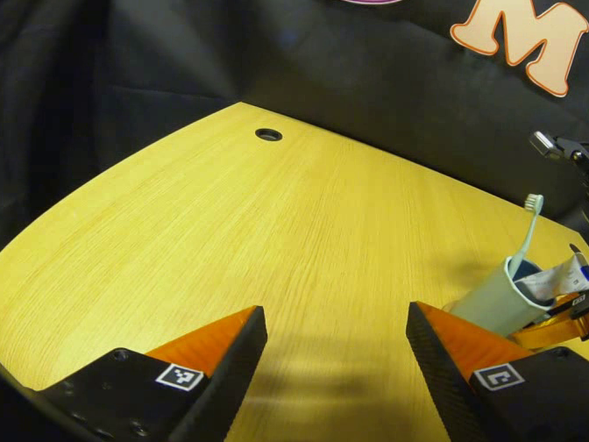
Find the depth of the spot at pixel [389, 43]. No need to be exact. -> 42 cm
Say the depth of the wooden desk located at [235, 238]. No need to be exact. -> 30 cm
Estimate the extra distance from the camera to the black cloth wall located at [305, 63] compared with the spot at pixel [450, 223]. No need to be exact. -> 7 cm
Depth estimate for the spot at pixel [440, 45], please. No need to be exact. -> 38 cm
At what distance from the camera does the spot at pixel [470, 365] appear? No need to be exact. -> 8 cm
